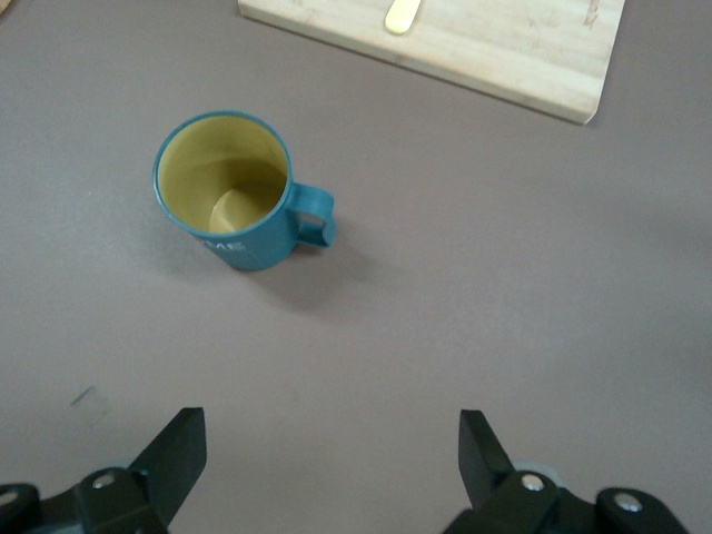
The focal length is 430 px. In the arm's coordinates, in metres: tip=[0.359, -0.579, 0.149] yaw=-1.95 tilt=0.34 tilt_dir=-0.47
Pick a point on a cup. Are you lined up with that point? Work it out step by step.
Cup: pixel (226, 186)
Where the gripper would land: (340, 409)
Gap right in the picture ~ -0.089 m
Gap up in the picture ~ 0.173 m
Picture right, in the arm's axes = (cos(yaw), sin(yaw)) = (cos(-1.95), sin(-1.95)) = (-0.370, -0.929)
Picture up, in the arm's axes = (-sin(yaw), cos(yaw)) = (0.929, -0.370)
Move = gap right * picture right + gap up * picture up = -0.089 * (-0.370, -0.929) + 0.173 * (0.929, -0.370) = (0.194, 0.019) m
Target = tip + move = (0.359, -0.579) + (0.194, 0.019) = (0.553, -0.560) m
Length of the move = sqrt(0.194**2 + 0.019**2) = 0.195 m
Lined up (within 0.02 m)? 0.195 >= 0.02, so no
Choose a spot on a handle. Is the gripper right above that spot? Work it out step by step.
Handle: pixel (309, 203)
Where the gripper would land: (340, 409)
Gap right in the picture ~ -0.017 m
Gap up in the picture ~ 0.128 m
Picture right, in the arm's axes = (cos(yaw), sin(yaw)) = (cos(-1.95), sin(-1.95)) = (-0.370, -0.929)
Picture up, in the arm's axes = (-sin(yaw), cos(yaw)) = (0.929, -0.370)
Move = gap right * picture right + gap up * picture up = -0.017 * (-0.370, -0.929) + 0.128 * (0.929, -0.370) = (0.125, -0.032) m
Target = tip + move = (0.359, -0.579) + (0.125, -0.032) = (0.484, -0.611) m
Length of the move = sqrt(0.125**2 + (-0.032)**2) = 0.129 m
Lined up (within 0.02 m)? 0.129 >= 0.02, so no
